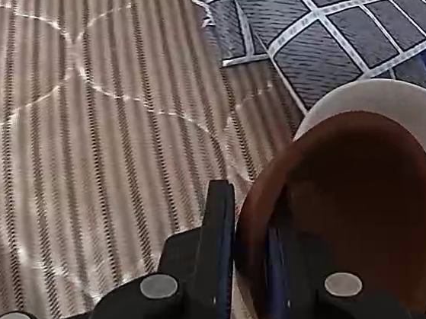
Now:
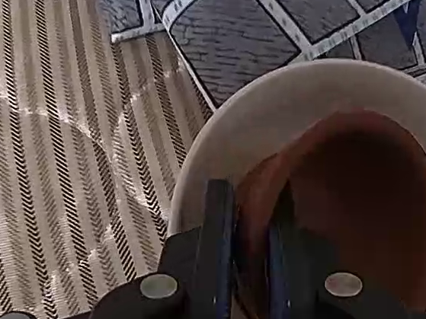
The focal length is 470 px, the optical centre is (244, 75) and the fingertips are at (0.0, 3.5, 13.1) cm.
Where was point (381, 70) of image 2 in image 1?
[415, 88]
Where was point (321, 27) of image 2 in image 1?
[375, 59]
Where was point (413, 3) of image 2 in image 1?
out of view
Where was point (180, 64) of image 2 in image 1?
[279, 81]
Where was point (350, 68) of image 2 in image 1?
[394, 85]
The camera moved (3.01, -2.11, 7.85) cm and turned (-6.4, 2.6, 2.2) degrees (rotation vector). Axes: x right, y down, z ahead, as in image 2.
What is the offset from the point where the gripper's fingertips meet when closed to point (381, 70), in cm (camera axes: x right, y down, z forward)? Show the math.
Same point in image 1: (415, 88)
Lens distortion: small
With the camera's turn undone = (415, 88) rotated by (6.4, -2.6, -2.2) degrees = (391, 30)
Shift in y = 30 - 70 = -40 px
Pixels from centre = 30 - 75 = -45 px
Depth = (focal length × move down - pixels from centre × move ahead) / shift = (470 × (-2.11) - (-45) × 7.85) / (-40) = (-991.7 - (-353.25)) / (-40) = -638.45 / (-40) = 16.0 cm
Right of the camera = (x - centre x) × depth / focal length = (381 - 244) × 16.0 / 470 = 4.7 cm
Down from the camera = (y - centre y) × depth / focal length = (70 - 75) × 16.0 / 470 = -0.2 cm
From the fingertips = (right, down, depth) - fingertips = (4.7, -0.2, 16.0) - (0.0, 3.5, 13.1) = (4.7, -3.7, 2.9) cm
Between the fingers? no
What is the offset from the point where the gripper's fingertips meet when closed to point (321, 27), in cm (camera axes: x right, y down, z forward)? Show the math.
Same point in image 1: (375, 59)
Lens distortion: too large to triangulate
Depth ≈ 16.2 cm
Right of the camera = (x - centre x) × depth / focal length = (321 - 244) × 16.2 / 470 = 2.7 cm
Down from the camera = (y - centre y) × depth / focal length = (27 - 75) × 16.2 / 470 = -1.7 cm
From the fingertips = (right, down, depth) - fingertips = (2.7, -1.7, 16.2) - (0.0, 3.5, 13.1) = (2.7, -5.2, 3.1) cm
Between the fingers? no
